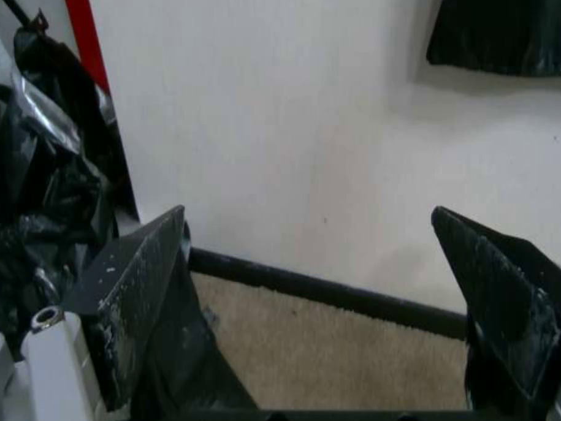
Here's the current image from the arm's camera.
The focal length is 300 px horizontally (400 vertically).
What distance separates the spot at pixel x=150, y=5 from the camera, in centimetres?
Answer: 38.9
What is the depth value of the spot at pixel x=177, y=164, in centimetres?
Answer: 51.1
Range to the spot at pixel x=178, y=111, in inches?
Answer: 18.1
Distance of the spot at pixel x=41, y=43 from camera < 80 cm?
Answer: yes
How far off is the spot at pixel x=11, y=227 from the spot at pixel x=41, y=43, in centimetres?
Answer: 20.9
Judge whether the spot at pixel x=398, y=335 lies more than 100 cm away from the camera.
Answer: no
